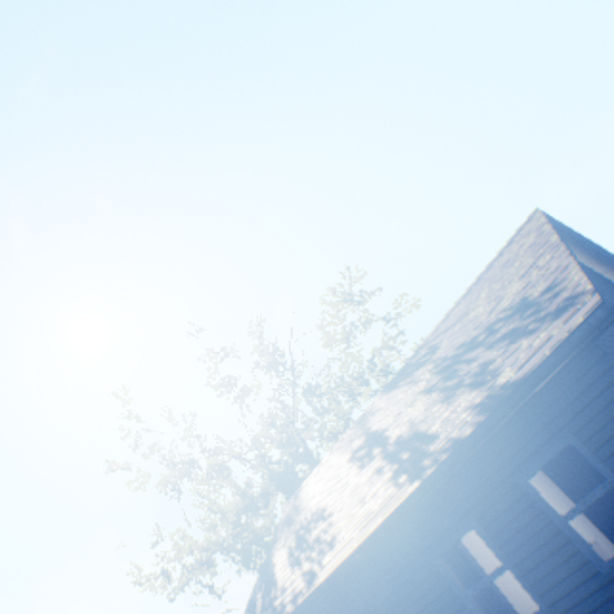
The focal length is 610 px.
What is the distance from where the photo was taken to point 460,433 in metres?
10.1

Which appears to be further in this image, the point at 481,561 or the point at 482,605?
the point at 481,561

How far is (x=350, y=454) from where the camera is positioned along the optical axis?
1585 cm

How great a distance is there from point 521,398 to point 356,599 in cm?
488

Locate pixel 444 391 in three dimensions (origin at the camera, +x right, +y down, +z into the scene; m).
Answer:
(2.57, 1.74, 12.34)

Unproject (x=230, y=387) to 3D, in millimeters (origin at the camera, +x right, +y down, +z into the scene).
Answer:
(-3723, 3968, 28492)

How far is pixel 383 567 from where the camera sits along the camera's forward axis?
422 inches

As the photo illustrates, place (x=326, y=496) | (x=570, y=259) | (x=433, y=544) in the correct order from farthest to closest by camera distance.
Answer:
(x=326, y=496) > (x=570, y=259) > (x=433, y=544)

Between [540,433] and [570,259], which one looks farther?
[570,259]

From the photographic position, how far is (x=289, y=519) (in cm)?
1736

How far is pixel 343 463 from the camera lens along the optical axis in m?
15.9

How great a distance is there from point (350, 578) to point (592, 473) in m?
4.56

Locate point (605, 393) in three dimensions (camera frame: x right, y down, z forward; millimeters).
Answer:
(3912, 1260, 8918)

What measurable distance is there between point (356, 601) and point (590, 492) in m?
4.62

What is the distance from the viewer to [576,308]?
9442 millimetres

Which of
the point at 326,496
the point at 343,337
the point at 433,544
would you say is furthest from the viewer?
the point at 343,337

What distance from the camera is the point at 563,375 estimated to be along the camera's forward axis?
9.31 meters

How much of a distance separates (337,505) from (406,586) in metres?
3.50

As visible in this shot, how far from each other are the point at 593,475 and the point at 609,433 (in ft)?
2.70

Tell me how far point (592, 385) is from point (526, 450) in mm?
1279

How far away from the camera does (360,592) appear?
11.0 metres

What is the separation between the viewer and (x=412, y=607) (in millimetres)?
10264

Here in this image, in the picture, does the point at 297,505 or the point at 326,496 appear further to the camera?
the point at 297,505
